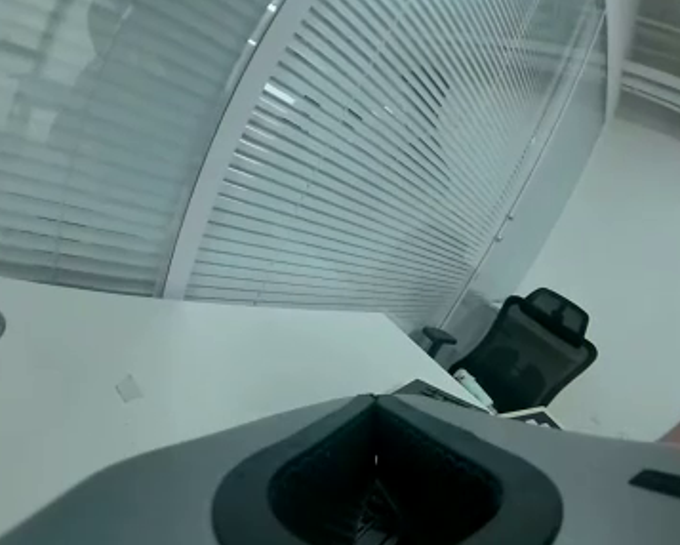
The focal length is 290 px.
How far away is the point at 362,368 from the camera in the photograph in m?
0.438

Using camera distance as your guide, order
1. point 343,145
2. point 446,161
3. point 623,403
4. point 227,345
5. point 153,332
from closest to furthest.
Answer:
1. point 153,332
2. point 227,345
3. point 343,145
4. point 446,161
5. point 623,403

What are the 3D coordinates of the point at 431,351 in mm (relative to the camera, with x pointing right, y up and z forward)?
(361, -321, 1095)

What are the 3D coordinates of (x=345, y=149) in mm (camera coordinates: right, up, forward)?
(7, 206, 457)

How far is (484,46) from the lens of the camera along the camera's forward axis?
1.599 feet

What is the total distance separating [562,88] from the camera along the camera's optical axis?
78.5 cm

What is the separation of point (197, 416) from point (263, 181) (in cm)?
31.4

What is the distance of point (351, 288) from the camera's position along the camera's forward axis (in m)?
0.669

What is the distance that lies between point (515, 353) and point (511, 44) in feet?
3.966

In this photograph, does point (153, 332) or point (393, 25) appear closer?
point (153, 332)

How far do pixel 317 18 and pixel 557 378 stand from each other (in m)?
1.442

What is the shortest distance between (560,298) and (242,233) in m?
1.339

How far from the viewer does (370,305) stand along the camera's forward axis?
2.491 feet

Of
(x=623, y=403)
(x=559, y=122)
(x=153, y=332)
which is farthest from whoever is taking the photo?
(x=623, y=403)

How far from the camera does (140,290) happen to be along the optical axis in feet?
1.200

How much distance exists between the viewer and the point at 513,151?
79.2cm

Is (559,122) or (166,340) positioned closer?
(166,340)

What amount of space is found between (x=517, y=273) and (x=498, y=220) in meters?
0.782

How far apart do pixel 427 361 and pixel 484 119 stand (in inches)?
24.07

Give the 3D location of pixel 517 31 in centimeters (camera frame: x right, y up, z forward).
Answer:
(43.7, 61.5, 51.0)

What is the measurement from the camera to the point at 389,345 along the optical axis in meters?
0.542

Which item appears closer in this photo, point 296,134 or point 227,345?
point 227,345

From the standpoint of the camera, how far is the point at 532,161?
2.963 ft
